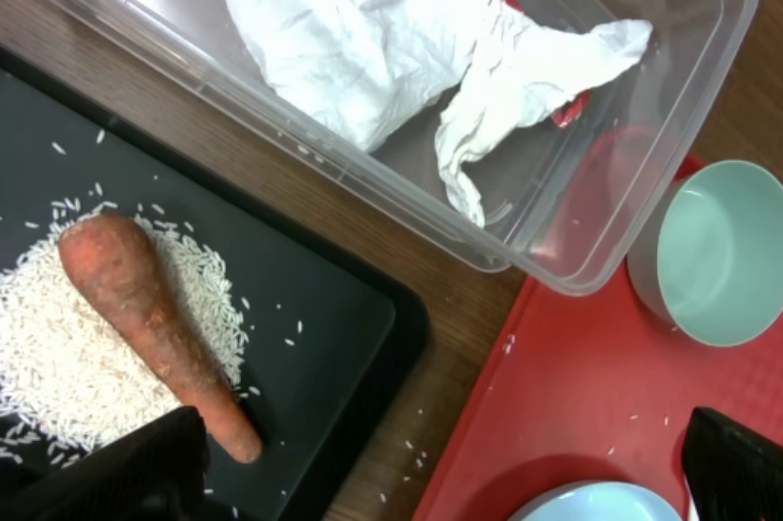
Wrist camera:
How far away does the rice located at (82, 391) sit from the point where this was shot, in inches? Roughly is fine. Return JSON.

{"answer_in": 10}

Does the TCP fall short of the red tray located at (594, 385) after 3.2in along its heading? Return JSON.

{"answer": true}

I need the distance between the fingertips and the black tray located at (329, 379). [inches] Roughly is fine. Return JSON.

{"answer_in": 8}

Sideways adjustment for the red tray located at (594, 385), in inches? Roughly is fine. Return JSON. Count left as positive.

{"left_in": -4}

